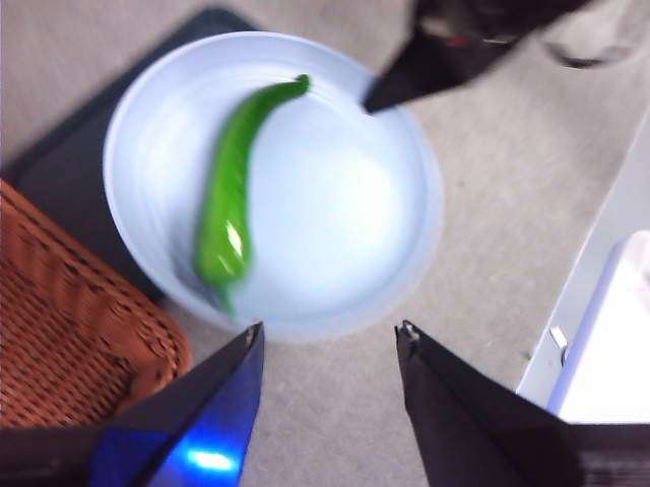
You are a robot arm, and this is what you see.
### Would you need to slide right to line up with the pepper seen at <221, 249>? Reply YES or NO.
NO

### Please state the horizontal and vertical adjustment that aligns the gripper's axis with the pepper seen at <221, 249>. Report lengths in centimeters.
Move the gripper 6.2 cm left and 2.2 cm down.

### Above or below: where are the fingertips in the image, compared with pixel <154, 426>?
The fingertips appear above pixel <154, 426> in the image.

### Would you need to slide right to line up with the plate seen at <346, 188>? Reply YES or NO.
YES

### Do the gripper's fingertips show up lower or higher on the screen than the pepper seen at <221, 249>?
In the picture, the gripper's fingertips appear lower than the pepper seen at <221, 249>.

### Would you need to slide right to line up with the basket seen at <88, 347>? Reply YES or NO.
NO

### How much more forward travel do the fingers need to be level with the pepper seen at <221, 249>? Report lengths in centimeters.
Looks like 12.7 cm.

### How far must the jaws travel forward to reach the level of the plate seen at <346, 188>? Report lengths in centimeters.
Approx. 22.3 cm.

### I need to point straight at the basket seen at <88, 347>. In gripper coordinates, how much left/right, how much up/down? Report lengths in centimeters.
Move 17.0 cm left and 10.9 cm down.

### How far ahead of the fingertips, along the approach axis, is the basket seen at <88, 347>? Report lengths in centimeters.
Something like 16.2 cm.

